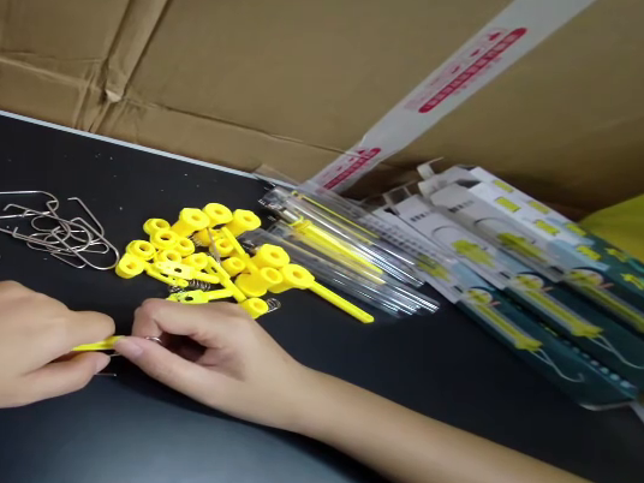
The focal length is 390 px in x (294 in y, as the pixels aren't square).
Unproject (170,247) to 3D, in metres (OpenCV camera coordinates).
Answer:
(-0.096, 0.007, 0.292)

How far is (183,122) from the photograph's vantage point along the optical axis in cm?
37.3

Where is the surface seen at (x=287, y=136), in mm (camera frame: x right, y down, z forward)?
(-25, -132, 424)

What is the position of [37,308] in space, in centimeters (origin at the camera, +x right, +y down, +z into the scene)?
(-11.4, 4.4, 15.1)

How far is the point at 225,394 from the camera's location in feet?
0.677

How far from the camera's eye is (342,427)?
24.2cm

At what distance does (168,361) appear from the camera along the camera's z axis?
0.195 metres

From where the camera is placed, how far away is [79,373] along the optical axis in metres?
0.168

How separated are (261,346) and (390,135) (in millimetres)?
317

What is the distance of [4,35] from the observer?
0.234 metres

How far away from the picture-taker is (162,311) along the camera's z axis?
0.643ft

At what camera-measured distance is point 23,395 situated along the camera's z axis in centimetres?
14.0

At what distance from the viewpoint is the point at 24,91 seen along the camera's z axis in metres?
0.281

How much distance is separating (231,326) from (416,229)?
297 millimetres

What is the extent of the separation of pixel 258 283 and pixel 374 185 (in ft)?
0.789
